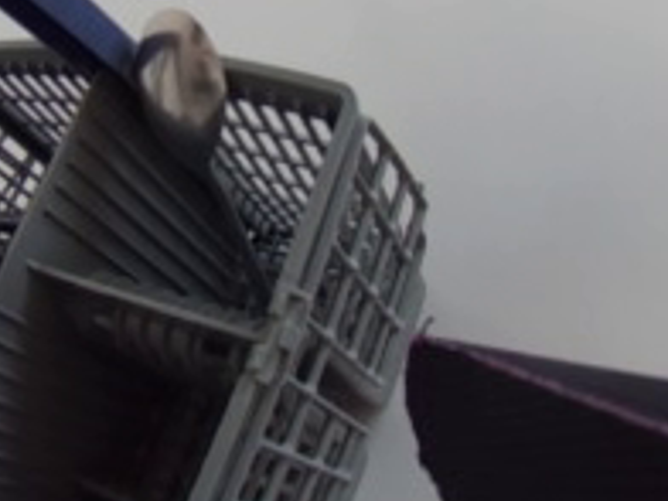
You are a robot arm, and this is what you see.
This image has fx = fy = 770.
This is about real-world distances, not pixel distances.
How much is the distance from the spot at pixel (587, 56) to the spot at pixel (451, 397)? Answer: About 230 mm, straight-line.
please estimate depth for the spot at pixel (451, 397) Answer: About 99 mm.
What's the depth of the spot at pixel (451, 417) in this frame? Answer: Roughly 100 mm.
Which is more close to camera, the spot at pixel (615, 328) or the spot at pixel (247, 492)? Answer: Going with the spot at pixel (247, 492).
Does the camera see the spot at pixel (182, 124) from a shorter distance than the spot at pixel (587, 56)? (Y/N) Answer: Y.
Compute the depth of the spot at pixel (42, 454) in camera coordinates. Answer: I'd say 201 mm.
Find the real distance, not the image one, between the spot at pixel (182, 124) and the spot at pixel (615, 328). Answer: Roughly 158 mm.
